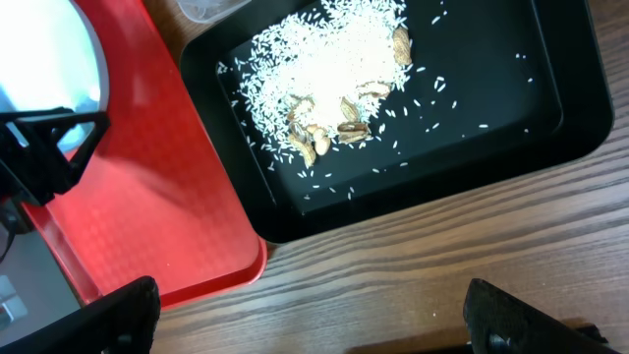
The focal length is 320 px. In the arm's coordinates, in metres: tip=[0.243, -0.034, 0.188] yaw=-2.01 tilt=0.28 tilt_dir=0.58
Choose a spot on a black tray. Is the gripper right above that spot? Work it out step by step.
Black tray: pixel (546, 116)
Going straight down, the gripper lands at: (366, 156)
Offset right in the image ~ 0.130 m
Offset up in the image ~ 0.039 m
Image right, in the arm's axes = (cos(yaw), sin(yaw)) = (cos(-2.01), sin(-2.01)) = (-0.425, -0.905)
Image up, in the arm's axes = (-sin(yaw), cos(yaw)) = (0.905, -0.425)
Move = offset right * image right + offset up * image up = 0.130 * (-0.425, -0.905) + 0.039 * (0.905, -0.425) = (-0.020, -0.134) m
Target = tip + move = (0.243, -0.034) + (-0.020, -0.134) = (0.223, -0.168) m
Length of the move = sqrt((-0.020)**2 + (-0.134)**2) = 0.135 m
Lined up (within 0.02 m)? 0.135 >= 0.02, so no
